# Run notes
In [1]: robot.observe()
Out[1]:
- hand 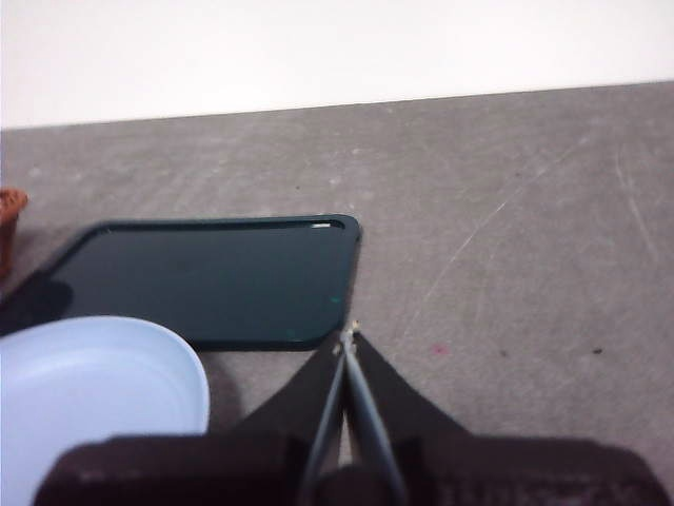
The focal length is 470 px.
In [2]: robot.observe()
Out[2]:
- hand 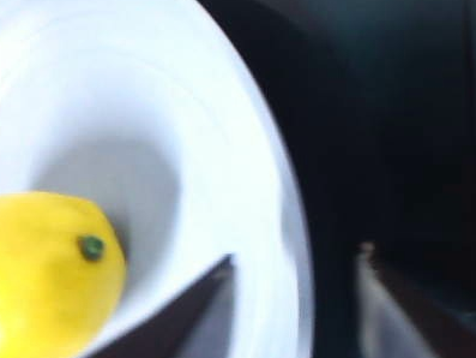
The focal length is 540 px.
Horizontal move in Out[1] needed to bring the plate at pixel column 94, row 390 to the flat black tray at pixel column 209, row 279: right.
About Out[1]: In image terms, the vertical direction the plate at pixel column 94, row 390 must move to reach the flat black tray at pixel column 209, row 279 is up.
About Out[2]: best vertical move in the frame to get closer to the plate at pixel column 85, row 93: up
